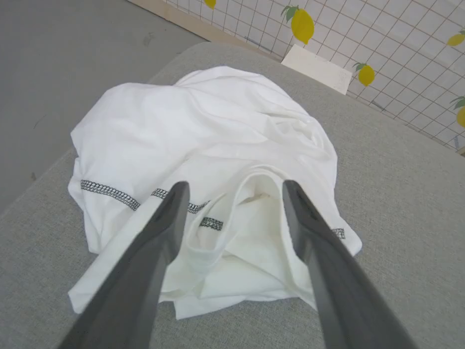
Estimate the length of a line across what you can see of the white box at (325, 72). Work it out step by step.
Real span: about 22.1 cm
Edges: (287, 53), (349, 84)
Span in pixels = sqrt((349 - 287)^2 + (84 - 53)^2) = 69 px
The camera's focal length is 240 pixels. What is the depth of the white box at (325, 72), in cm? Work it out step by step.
Distance from the camera = focal length * real span / span in pixels = 240 * 22.1 / 69 = 76.9 cm
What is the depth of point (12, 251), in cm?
20.2
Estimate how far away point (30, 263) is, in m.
0.199
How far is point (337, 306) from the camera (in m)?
0.060
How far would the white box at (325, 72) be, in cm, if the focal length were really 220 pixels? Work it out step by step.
Distance from the camera = focal length * real span / span in pixels = 220 * 22.1 / 69 = 70.5 cm
